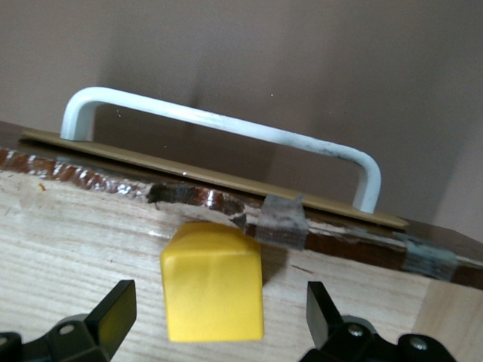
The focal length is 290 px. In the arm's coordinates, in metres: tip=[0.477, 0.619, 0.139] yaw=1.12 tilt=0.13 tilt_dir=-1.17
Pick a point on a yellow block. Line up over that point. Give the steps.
Yellow block: at (210, 262)
Spot straight below the gripper: (224, 288)
Error right in the picture ≈ -0.003 m
Error up in the picture ≈ 0.025 m
Picture right, in the arm's axes = (cos(yaw), sin(yaw)) = (cos(1.12), sin(1.12)) = (0.436, 0.900)
Picture up, in the arm's axes = (-sin(yaw), cos(yaw)) = (-0.900, 0.436)
Move = error right × picture right + error up × picture up = -0.003 × (0.436, 0.900) + 0.025 × (-0.900, 0.436) = (-0.024, 0.008) m
Goal = tip + move = (0.477, 0.619) + (-0.024, 0.008) = (0.453, 0.627) m
Distance to move = √((-0.024)² + 0.008²) = 0.025 m
Lined up before moving (within 0.02 m)? 0.025 ≥ 0.02, so no
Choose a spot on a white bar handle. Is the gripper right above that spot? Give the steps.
White bar handle: at (83, 103)
Spot straight below the gripper: (224, 288)
Error right in the picture ≈ -0.069 m
Error up in the picture ≈ 0.102 m
Picture right, in the arm's axes = (cos(yaw), sin(yaw)) = (cos(1.12), sin(1.12)) = (0.436, 0.900)
Picture up, in the arm's axes = (-sin(yaw), cos(yaw)) = (-0.900, 0.436)
Move = error right × picture right + error up × picture up = -0.069 × (0.436, 0.900) + 0.102 × (-0.900, 0.436) = (-0.122, -0.018) m
Goal = tip + move = (0.477, 0.619) + (-0.122, -0.018) = (0.355, 0.601) m
Distance to move = √((-0.122)² + (-0.018)²) = 0.123 m
Lined up (within 0.02 m)? 0.123 ≥ 0.02, so no
